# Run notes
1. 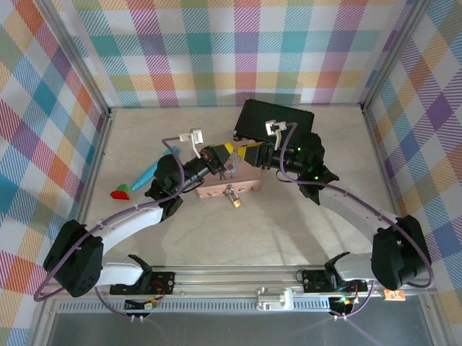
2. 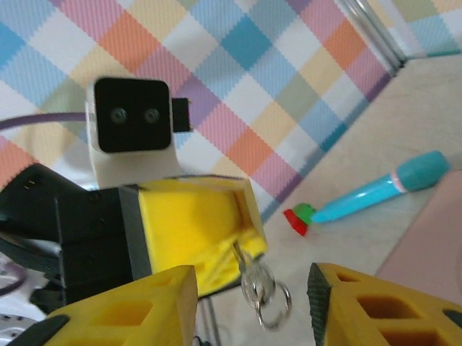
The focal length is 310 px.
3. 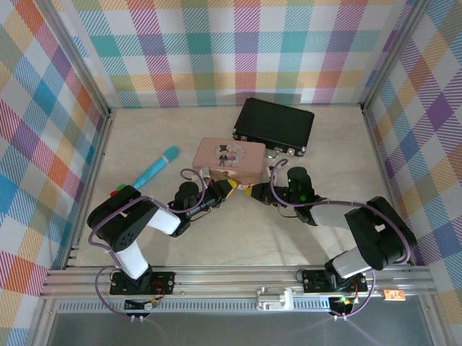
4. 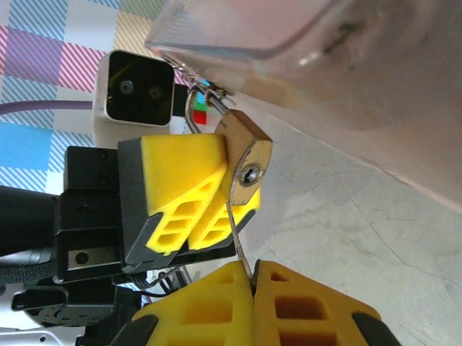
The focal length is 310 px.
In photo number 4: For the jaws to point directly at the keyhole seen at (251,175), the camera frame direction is up.
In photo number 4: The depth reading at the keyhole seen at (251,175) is 122 mm.
